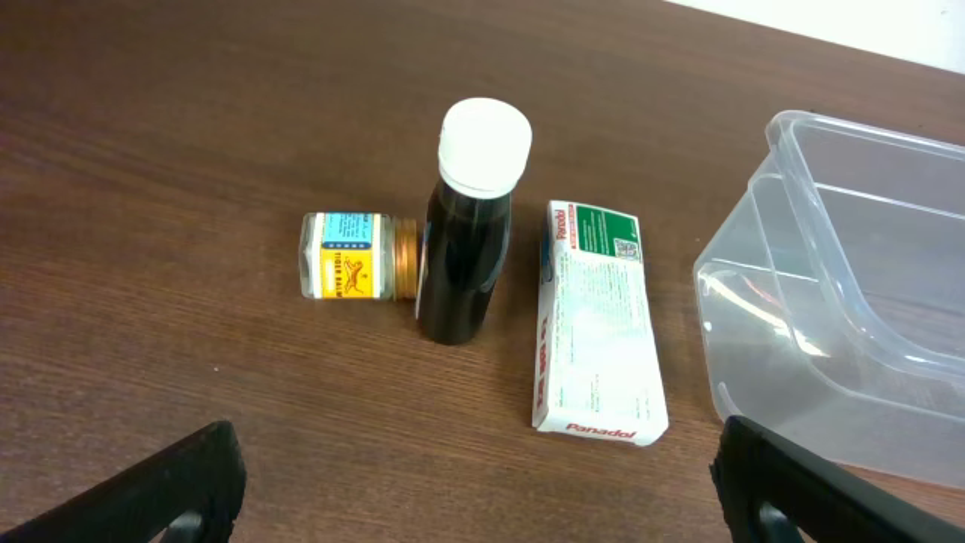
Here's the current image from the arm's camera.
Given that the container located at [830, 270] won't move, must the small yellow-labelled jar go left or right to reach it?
Right
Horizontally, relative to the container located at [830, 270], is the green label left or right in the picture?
Left
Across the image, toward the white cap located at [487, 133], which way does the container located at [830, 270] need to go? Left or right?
Left
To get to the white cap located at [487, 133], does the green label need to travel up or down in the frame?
Up
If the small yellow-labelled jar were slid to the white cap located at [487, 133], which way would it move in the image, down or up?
Up
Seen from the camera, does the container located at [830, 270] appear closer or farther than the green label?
Closer
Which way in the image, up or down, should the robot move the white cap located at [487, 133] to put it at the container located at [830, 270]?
Down
